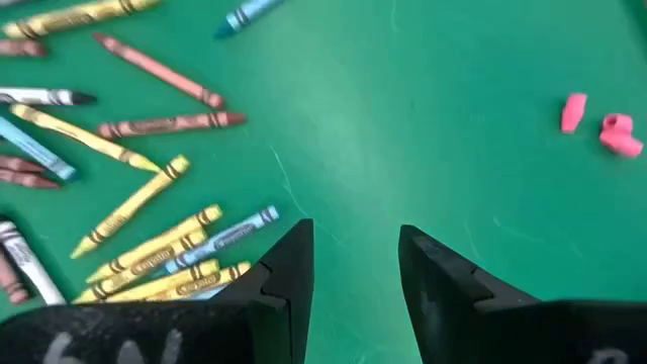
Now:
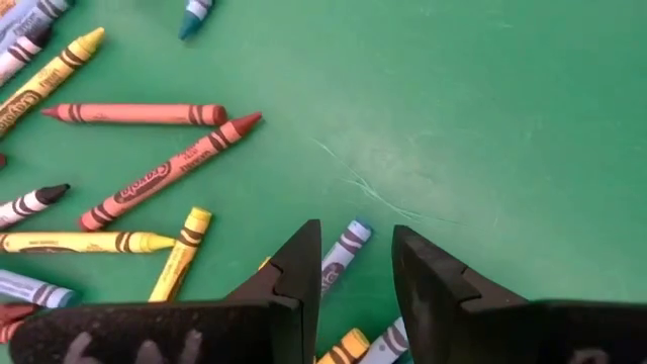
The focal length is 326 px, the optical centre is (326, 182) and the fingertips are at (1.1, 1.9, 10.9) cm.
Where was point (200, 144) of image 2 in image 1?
[201, 117]
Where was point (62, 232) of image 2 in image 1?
[83, 129]
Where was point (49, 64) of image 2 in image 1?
[109, 2]
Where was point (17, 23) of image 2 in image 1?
out of view
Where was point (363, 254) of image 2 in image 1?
[269, 225]
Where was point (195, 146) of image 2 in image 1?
[197, 117]
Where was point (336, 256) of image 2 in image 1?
[254, 220]
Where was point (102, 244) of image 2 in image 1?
[109, 150]
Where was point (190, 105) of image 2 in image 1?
[203, 88]
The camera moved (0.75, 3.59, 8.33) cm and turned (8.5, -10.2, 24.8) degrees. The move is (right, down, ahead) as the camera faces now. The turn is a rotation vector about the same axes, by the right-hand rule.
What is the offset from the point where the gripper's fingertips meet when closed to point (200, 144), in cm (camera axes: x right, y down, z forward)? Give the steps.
In image 1: (201, 117)
Lens distortion: small
Without the rotation = (201, 117) rotated by (-8.5, 10.2, -24.8) degrees = (258, 210)
Disparity in y = 210 - 144 = 66 px
Pixels from centre = 210 - 182 = 28 px
Depth = (focal length * move down - pixels from centre * move ahead) / disparity = (326 * 3.59 - 28 * 8.33) / 66 = (1170.34 - 233.24) / 66 = 937.1 / 66 = 14.2 cm
Right of the camera = (x - centre x) * depth / focal length = (200 - 326) * 14.2 / 326 = -5.5 cm
Down from the camera = (y - centre y) * depth / focal length = (144 - 182) * 14.2 / 326 = -1.7 cm
Offset = (right, down, depth) - fingertips = (-5.5, -1.7, 14.2) - (1.1, 1.9, 10.9) = (-6.6, -3.6, 3.3) cm
Would the fingertips close on that exact spot? no
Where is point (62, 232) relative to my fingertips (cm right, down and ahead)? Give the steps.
In image 1: (83, 129)
Lens distortion: small
Without the rotation = (83, 129) rotated by (-8.5, 10.2, -24.8) degrees = (170, 264)
Disparity in x = 170 - 62 = 108 px
Pixels from centre = 170 - 326 = -156 px
Depth = (focal length * move right - pixels from centre * move ahead) / disparity = (326 * 0.75 - (-156) * 8.33) / 108 = (244.5 - (-1299.48)) / 108 = 1543.98 / 108 = 14.3 cm
Right of the camera ≈ -11.8 cm
Down from the camera ≈ 2.2 cm
Offset = (right, down, depth) - fingertips = (-11.8, 2.2, 14.3) - (1.1, 1.9, 10.9) = (-12.9, 0.3, 3.4) cm
Would the fingertips close on that exact spot? no
